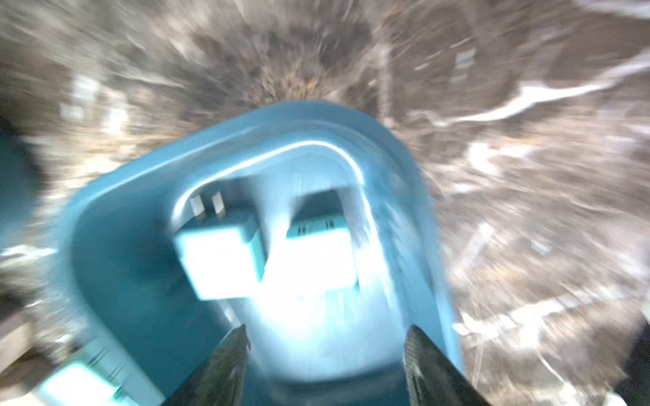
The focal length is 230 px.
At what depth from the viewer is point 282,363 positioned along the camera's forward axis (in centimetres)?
20.5

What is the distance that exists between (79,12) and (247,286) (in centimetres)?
16.8

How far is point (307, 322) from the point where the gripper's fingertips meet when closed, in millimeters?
104

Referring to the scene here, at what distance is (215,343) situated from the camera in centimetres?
18.4

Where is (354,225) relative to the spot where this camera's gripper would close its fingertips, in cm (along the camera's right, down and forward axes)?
(2.3, -3.8, 6.7)

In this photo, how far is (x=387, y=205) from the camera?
15.7 cm

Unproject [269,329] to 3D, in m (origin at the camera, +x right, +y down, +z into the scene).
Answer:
(-0.044, 0.096, 0.192)

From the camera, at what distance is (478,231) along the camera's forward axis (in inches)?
6.61

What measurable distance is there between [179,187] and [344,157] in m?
0.108

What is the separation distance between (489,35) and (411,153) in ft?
0.230

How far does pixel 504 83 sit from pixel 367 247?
5.00 inches

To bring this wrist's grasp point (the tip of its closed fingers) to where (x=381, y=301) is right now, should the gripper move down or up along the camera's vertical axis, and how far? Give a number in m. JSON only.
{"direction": "down", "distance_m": 0.021}

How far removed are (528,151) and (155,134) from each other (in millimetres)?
240

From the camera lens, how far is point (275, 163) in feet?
0.480

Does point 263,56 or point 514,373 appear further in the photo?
point 514,373

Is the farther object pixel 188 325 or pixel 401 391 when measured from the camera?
pixel 401 391

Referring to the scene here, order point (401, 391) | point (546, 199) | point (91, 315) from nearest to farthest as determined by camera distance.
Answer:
1. point (91, 315)
2. point (546, 199)
3. point (401, 391)

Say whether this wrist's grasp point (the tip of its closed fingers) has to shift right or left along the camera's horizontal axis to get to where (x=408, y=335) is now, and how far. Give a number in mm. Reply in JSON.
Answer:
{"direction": "right", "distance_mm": 34}

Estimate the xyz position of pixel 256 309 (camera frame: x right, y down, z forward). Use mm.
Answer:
(-53, 78, 185)

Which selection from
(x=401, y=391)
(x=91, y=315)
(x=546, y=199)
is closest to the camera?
(x=91, y=315)

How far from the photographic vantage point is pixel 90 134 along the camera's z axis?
0.466 ft

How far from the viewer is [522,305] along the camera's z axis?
19.1cm

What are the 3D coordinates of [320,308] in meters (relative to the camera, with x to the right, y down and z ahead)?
(-0.001, 0.077, 0.186)

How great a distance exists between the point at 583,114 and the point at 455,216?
9.2cm

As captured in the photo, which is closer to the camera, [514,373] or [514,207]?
[514,207]

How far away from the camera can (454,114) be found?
141mm

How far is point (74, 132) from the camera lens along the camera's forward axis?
0.141m
